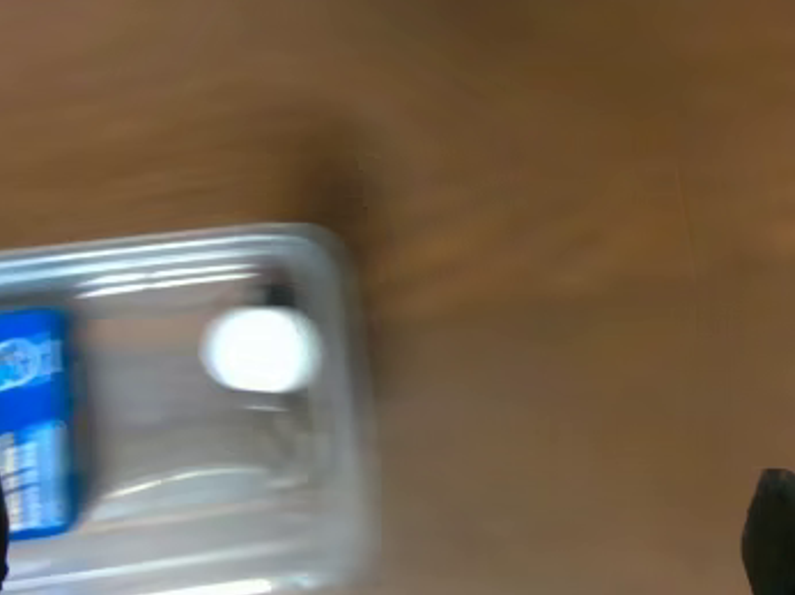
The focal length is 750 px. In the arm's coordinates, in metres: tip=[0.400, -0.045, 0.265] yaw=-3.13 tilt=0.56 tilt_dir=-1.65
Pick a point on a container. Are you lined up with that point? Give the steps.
Container: pixel (327, 444)
Spot straight below the gripper: (345, 392)
Gap right in the image ≈ -0.008 m
Gap up in the image ≈ -0.025 m
Image right, in the arm's axes = (cos(yaw), sin(yaw)) = (cos(-3.13), sin(-3.13)) = (-1.000, -0.012)
Image up, in the arm's axes = (-sin(yaw), cos(yaw)) = (0.012, -1.000)
Move = gap right × image right + gap up × image up = -0.008 × (-1.000, -0.012) + (-0.025) × (0.012, -1.000) = (0.008, 0.025) m
Goal = tip + move = (0.400, -0.045) + (0.008, 0.025) = (0.408, -0.020) m
Distance to move = √(0.008² + 0.025²) = 0.026 m
Lined up (within 0.02 m)? 0.026 ≥ 0.02, so no
